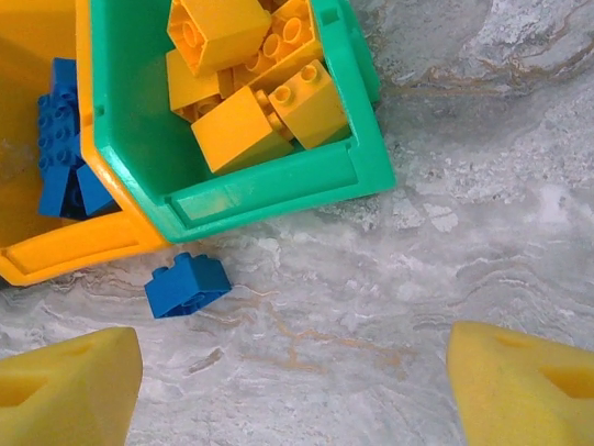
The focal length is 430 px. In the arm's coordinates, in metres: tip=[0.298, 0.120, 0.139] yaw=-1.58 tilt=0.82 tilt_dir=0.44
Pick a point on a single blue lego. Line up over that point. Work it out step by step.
Single blue lego: at (187, 285)
Spot straight below the gripper: (403, 321)
Gap right in the image ≈ -0.099 m
Gap up in the image ≈ 0.019 m
Image right, in the arm's axes = (cos(yaw), sin(yaw)) = (cos(-1.58), sin(-1.58)) = (-0.009, -1.000)
Image up, in the arm's axes = (-sin(yaw), cos(yaw)) = (1.000, -0.009)
Move = gap right × image right + gap up × image up = -0.099 × (-0.009, -1.000) + 0.019 × (1.000, -0.009) = (0.020, 0.099) m
Target = tip + move = (0.298, 0.120) + (0.020, 0.099) = (0.318, 0.219) m
Distance to move = √(0.020² + 0.099²) = 0.101 m
Lined up already (within 0.02 m)? 0.101 ≥ 0.02, so no
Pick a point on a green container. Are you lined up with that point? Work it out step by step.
Green container: at (265, 193)
Spot straight below the gripper: (403, 321)
Gap right in the image ≈ -0.051 m
Gap up in the image ≈ 0.059 m
Image right, in the arm's axes = (cos(yaw), sin(yaw)) = (cos(-1.58), sin(-1.58)) = (-0.009, -1.000)
Image up, in the arm's axes = (-sin(yaw), cos(yaw)) = (1.000, -0.009)
Move = gap right × image right + gap up × image up = -0.051 × (-0.009, -1.000) + 0.059 × (1.000, -0.009) = (0.059, 0.050) m
Target = tip + move = (0.298, 0.120) + (0.059, 0.050) = (0.357, 0.170) m
Distance to move = √(0.059² + 0.050²) = 0.077 m
Lined up (within 0.02 m)? 0.077 ≥ 0.02, so no
